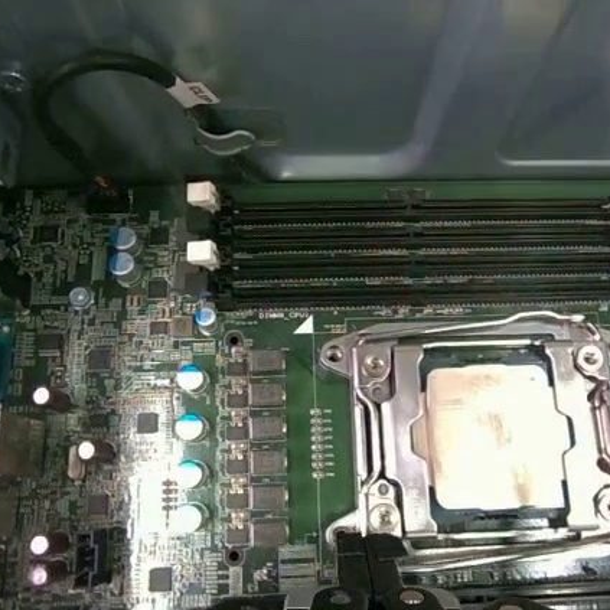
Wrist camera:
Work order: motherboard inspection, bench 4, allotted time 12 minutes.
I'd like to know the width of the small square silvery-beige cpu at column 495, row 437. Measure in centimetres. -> ~4.6 centimetres
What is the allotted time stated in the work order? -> 12 minutes
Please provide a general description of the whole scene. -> The photo looks down at a green circuit board inside a grey metal case. A processor sits in a metal retention frame on the right, with long black memory slots above it and many small electronic components on the left. A black cable with a white label loops near the top left, and dark gripper parts are visible at the bottom edge.
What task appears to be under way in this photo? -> A gripper appears to be working on the inside of an open computer, near the processor on its motherboard.
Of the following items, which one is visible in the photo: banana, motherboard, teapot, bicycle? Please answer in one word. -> Motherboard
